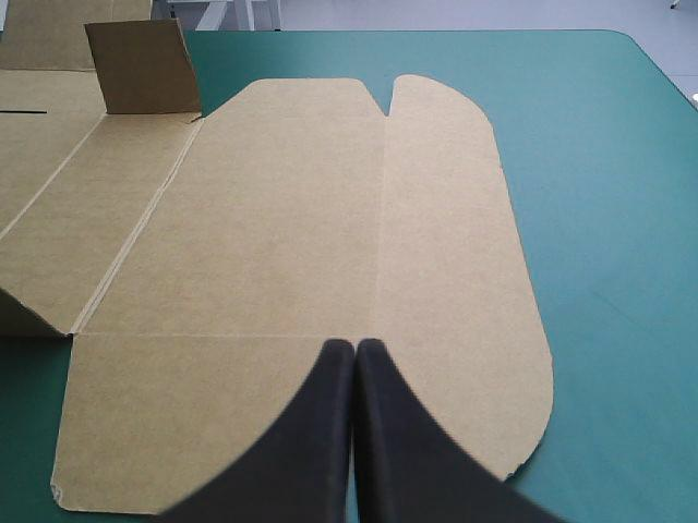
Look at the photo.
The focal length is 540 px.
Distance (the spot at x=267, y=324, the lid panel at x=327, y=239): 6.9 centimeters
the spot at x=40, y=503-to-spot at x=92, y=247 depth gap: 10.7 centimeters
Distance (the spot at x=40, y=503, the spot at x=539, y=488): 19.5 centimeters
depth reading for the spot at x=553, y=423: 23.6 centimeters
